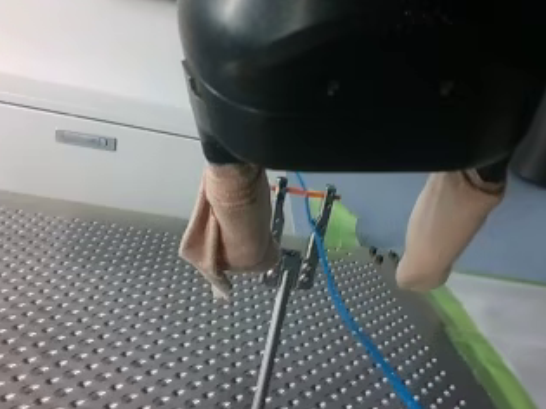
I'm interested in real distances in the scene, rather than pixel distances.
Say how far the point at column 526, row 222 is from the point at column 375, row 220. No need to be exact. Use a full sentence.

The segment joining the point at column 526, row 222 and the point at column 375, row 220 has a length of 0.32 m.

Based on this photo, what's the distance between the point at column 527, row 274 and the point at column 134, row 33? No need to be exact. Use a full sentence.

A string stretched from the point at column 527, row 274 to the point at column 134, row 33 would measure 0.98 m.

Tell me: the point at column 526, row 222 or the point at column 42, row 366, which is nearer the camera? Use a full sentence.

Out of the point at column 526, row 222 and the point at column 42, row 366, closest to the camera is the point at column 42, row 366.

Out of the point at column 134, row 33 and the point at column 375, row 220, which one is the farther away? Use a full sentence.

As for the point at column 134, row 33 and the point at column 375, row 220, the farther away is the point at column 134, row 33.

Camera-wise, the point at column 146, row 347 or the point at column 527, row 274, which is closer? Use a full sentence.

From the camera's viewpoint, the closer of the point at column 146, row 347 and the point at column 527, row 274 is the point at column 146, row 347.

